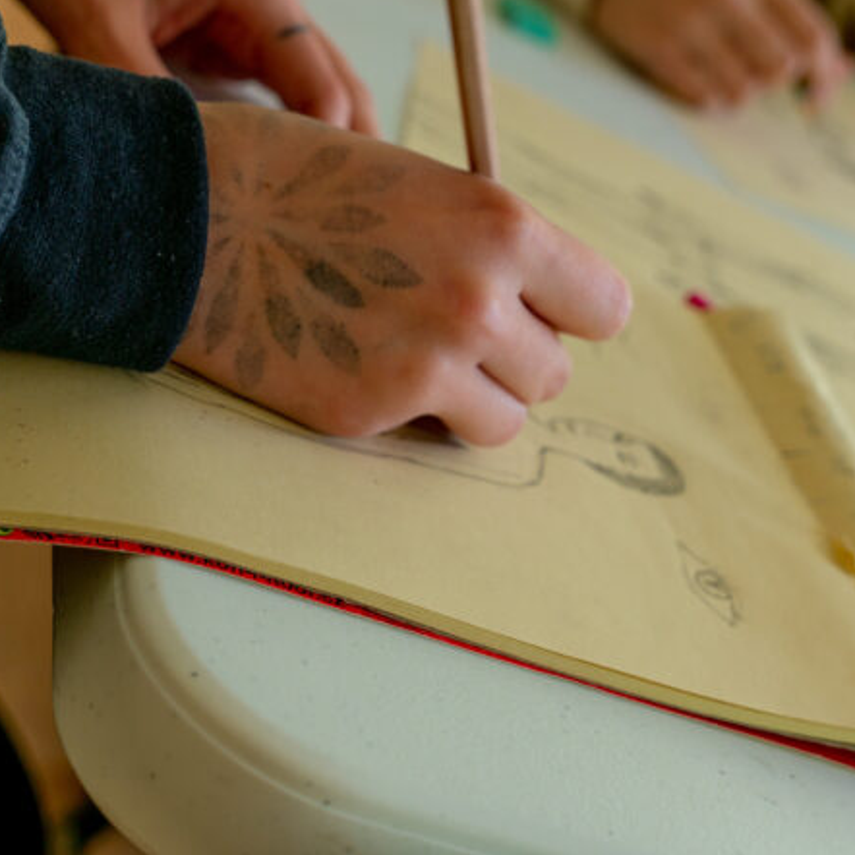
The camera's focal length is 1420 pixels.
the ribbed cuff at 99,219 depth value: 32 cm
